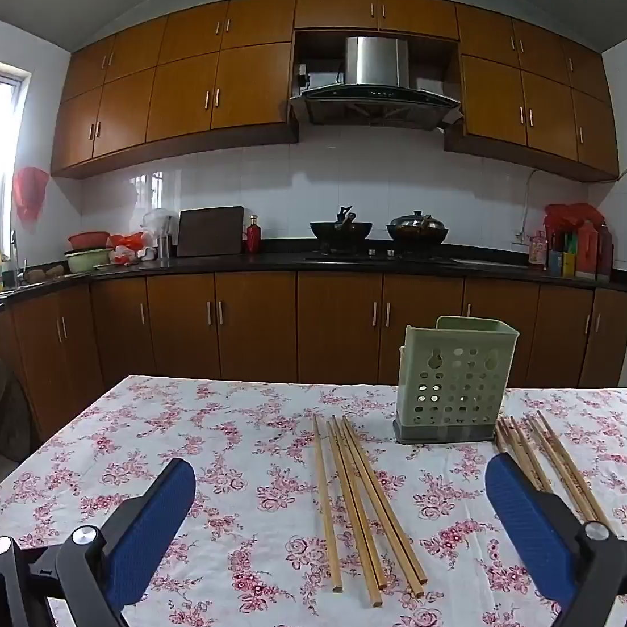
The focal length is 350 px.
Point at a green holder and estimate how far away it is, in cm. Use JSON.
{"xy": [456, 382], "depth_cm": 36.8}
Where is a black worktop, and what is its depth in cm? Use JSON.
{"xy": [399, 263], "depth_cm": 145.3}
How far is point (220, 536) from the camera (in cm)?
24.4
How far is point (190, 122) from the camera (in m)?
1.359
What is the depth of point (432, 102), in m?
1.290
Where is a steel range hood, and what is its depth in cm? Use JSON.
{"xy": [376, 81], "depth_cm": 135.9}
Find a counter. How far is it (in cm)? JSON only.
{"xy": [234, 264], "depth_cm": 143.9}
